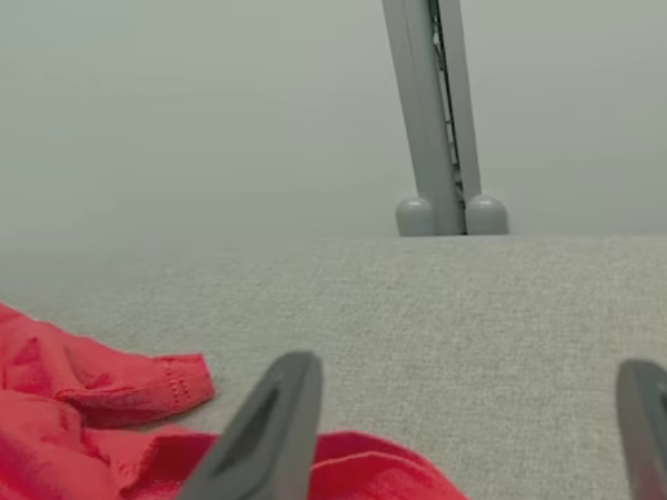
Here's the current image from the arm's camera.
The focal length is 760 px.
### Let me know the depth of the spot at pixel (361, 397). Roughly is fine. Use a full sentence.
The distance from the camera to the spot at pixel (361, 397) is 29 centimeters.

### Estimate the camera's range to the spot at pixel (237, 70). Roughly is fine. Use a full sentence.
From the lens, the spot at pixel (237, 70) is about 74 centimeters away.

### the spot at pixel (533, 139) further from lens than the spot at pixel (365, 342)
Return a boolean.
True

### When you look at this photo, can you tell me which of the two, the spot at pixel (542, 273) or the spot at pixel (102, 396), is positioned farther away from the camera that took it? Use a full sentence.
Measured from the camera, the farther of the spot at pixel (542, 273) and the spot at pixel (102, 396) is the spot at pixel (542, 273).

